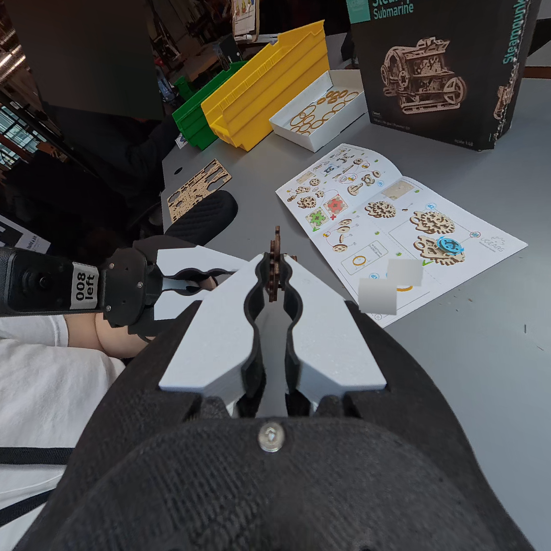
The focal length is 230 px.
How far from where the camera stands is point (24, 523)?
0.184 meters

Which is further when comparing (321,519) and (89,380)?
(89,380)

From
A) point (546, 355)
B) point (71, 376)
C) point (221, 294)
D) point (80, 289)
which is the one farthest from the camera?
point (71, 376)

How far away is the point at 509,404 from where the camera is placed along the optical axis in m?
0.154

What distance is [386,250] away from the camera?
0.828 ft

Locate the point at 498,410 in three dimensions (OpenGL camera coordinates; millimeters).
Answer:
(150, -90, -155)

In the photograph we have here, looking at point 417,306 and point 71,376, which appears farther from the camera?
point 71,376

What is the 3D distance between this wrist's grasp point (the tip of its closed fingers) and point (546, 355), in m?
0.198

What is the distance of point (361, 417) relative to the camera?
5.7 centimetres

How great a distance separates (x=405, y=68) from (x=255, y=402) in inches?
16.23

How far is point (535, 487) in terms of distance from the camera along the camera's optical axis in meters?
0.133

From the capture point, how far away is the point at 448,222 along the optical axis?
23.7 centimetres

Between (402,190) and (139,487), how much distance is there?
1.080 feet

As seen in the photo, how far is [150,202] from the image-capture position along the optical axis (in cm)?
113.8

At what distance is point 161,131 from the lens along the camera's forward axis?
94.2cm

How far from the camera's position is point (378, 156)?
31.3cm

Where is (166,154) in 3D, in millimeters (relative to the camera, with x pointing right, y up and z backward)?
(-460, 510, -975)

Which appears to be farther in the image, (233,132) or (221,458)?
(233,132)

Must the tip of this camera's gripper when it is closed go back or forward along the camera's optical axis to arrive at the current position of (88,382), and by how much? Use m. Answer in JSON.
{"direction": "forward", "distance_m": 0.131}

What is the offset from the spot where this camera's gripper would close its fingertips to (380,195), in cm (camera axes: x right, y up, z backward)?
(13.6, 8.9, -14.2)

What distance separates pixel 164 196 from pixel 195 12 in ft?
19.215

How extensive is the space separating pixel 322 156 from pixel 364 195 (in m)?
0.150

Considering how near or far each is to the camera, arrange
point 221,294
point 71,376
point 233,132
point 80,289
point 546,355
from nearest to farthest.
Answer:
point 221,294
point 546,355
point 80,289
point 71,376
point 233,132

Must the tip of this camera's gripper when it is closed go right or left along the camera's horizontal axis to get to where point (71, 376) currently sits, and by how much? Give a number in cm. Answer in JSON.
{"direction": "left", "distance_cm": 24.2}

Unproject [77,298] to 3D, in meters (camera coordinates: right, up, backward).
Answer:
(-0.166, -0.019, -0.194)

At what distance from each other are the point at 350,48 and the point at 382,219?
551mm

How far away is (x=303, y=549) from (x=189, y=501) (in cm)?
2.1
